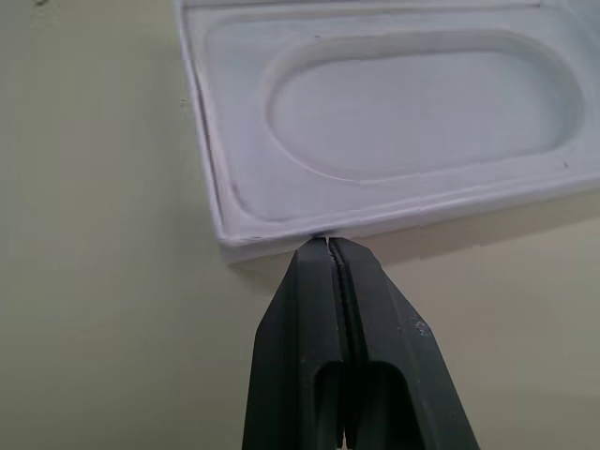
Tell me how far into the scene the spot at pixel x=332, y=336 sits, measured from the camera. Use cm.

Roughly 6.1 cm

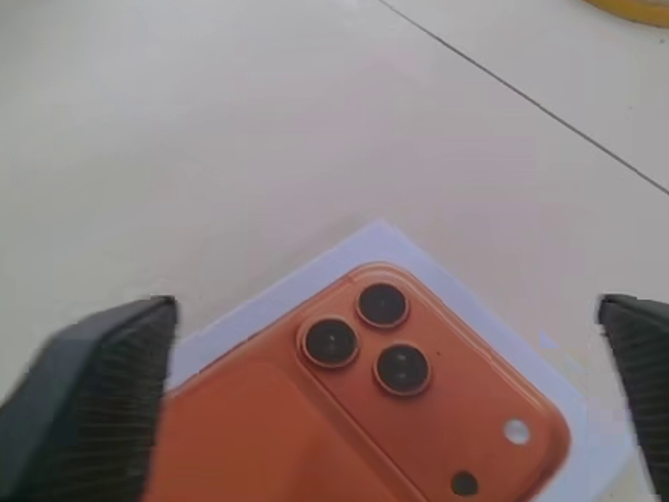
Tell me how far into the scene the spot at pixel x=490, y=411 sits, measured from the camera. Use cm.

Roughly 15.5 cm

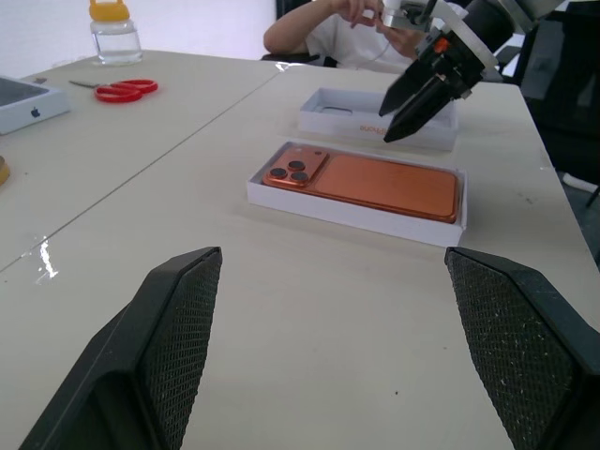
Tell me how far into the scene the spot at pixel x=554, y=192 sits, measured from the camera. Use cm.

Roughly 34.2 cm

